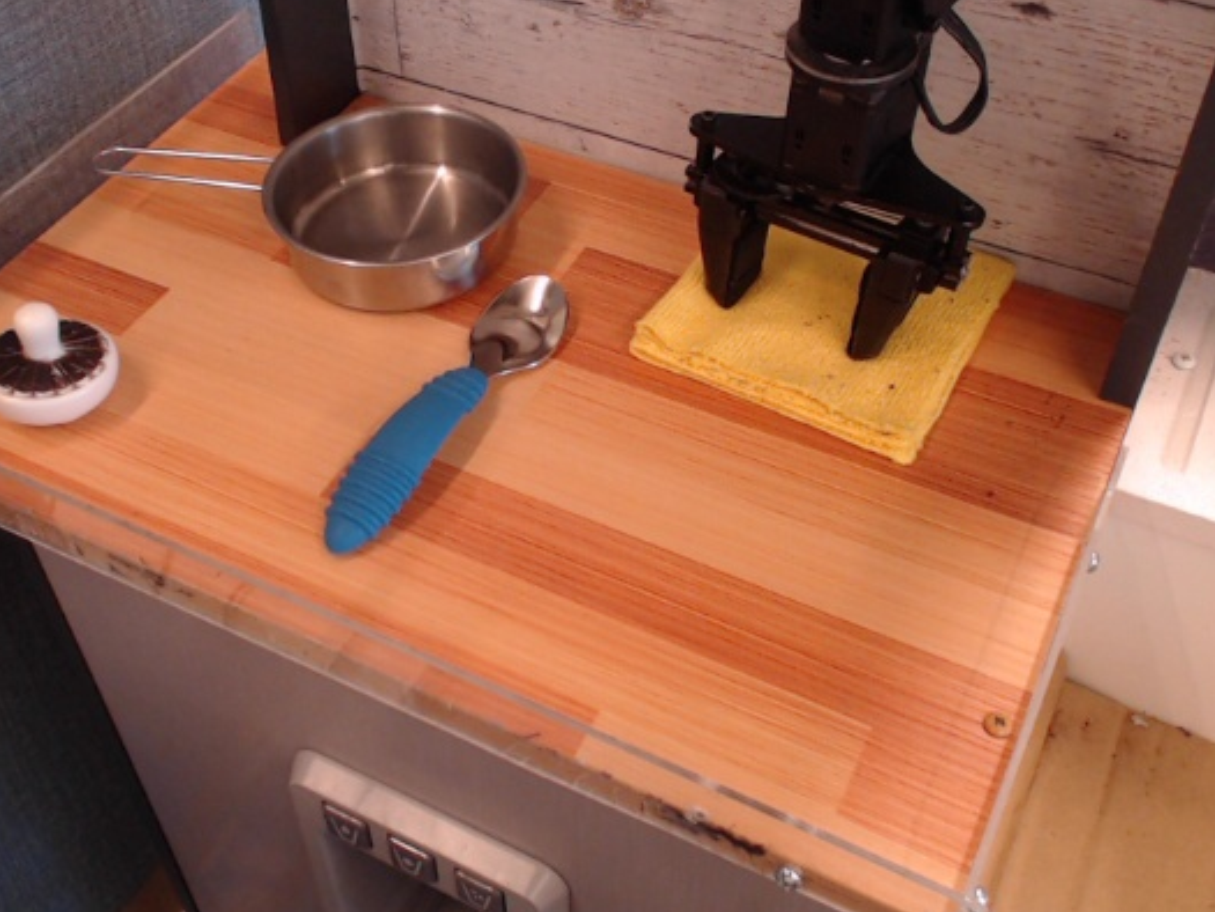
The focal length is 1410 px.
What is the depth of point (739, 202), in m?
0.474
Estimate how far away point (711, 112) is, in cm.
47.9
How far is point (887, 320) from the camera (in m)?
0.468
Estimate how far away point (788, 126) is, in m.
0.444
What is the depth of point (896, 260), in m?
0.451
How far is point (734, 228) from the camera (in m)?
0.480
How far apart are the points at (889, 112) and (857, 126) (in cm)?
1.7
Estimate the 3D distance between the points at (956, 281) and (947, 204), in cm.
2.6
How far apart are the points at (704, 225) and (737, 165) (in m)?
0.024
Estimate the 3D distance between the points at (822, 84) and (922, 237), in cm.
6.6
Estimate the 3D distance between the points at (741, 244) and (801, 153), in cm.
5.2
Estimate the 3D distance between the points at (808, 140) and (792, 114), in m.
0.010
